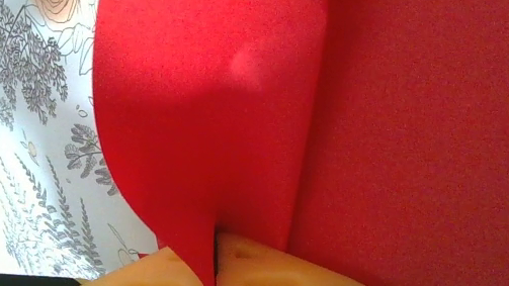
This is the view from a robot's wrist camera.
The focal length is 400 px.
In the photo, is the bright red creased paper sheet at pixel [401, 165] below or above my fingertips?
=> above
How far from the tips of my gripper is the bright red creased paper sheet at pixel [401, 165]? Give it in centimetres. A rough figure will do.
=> 5 centimetres
